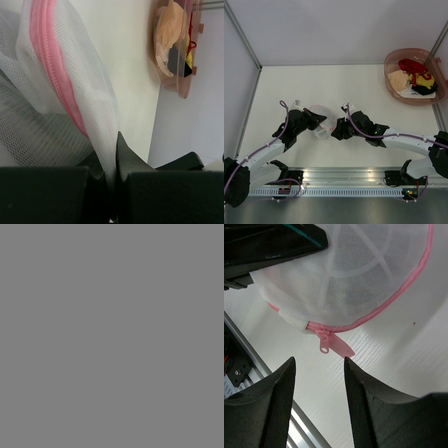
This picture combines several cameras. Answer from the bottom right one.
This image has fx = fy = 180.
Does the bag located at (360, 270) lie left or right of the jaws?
right
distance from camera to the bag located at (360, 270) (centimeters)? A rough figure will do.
13 centimetres
